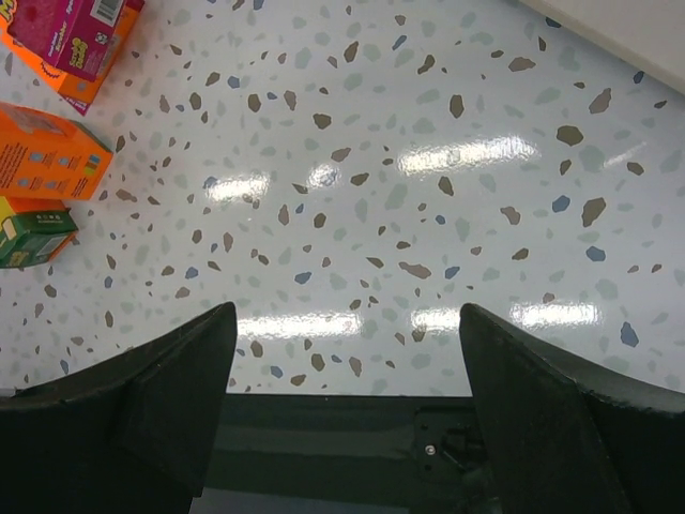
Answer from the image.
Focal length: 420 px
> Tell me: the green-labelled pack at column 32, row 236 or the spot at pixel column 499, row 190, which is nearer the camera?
That's the spot at pixel column 499, row 190.
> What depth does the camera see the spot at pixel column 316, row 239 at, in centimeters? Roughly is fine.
Close to 43 cm.
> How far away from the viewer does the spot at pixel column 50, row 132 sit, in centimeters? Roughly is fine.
That's 42 cm.
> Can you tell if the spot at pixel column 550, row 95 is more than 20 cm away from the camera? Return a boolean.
True
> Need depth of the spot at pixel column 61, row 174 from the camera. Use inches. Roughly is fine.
It's about 18 in away.
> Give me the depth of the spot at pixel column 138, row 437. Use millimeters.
It's about 80 mm away.
